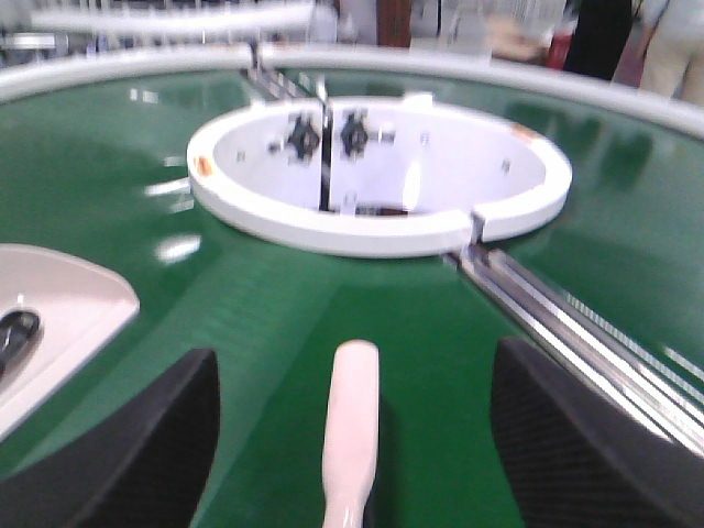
pixel (395, 168) depth ... 119 cm
farther from lens, pixel (91, 319) or pixel (341, 353) ... pixel (91, 319)
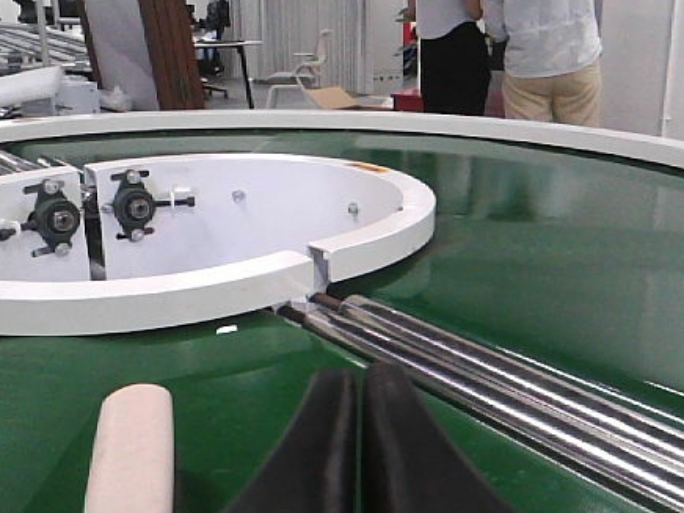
pixel (366, 361) depth ... 59 cm
farther from lens, pixel (96, 168) or pixel (371, 468) ... pixel (96, 168)
